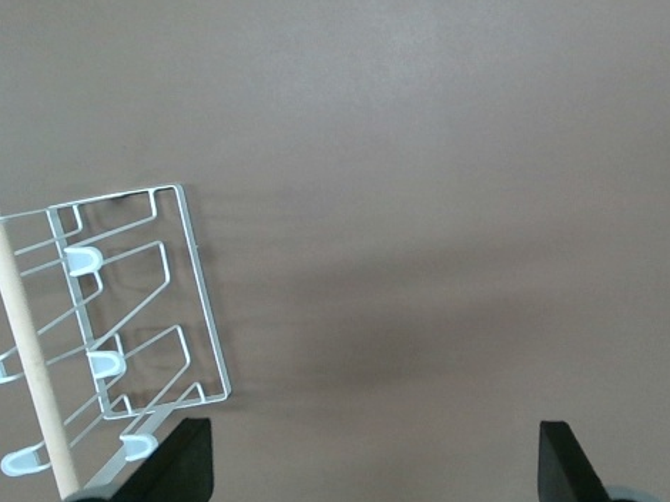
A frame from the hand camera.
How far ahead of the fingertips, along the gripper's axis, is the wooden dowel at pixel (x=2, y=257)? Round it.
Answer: around 21 cm
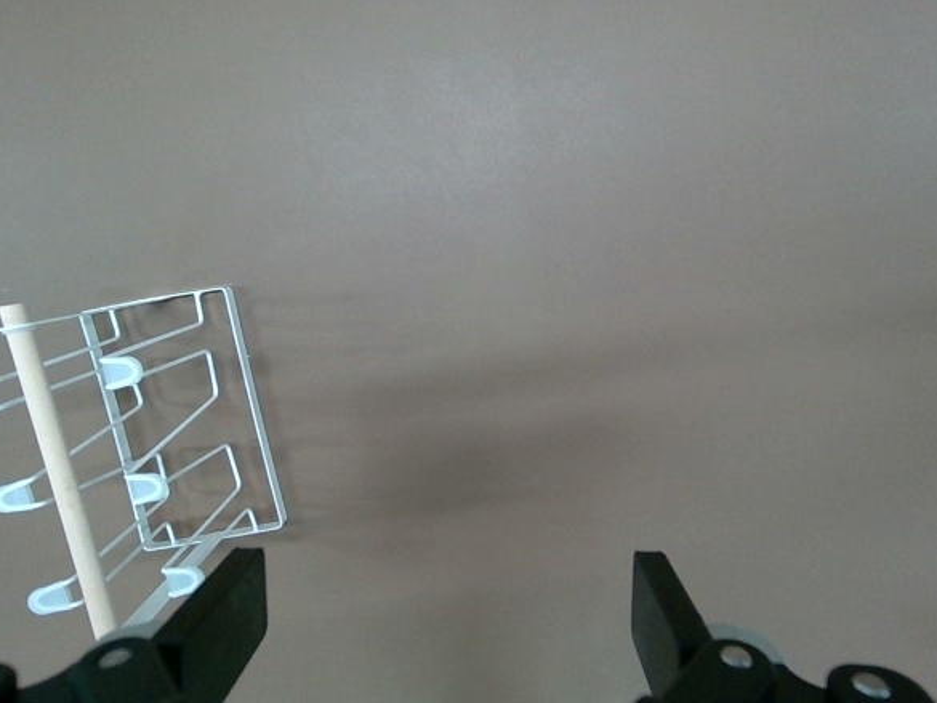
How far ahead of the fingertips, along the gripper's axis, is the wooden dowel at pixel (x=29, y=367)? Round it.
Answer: around 21 cm
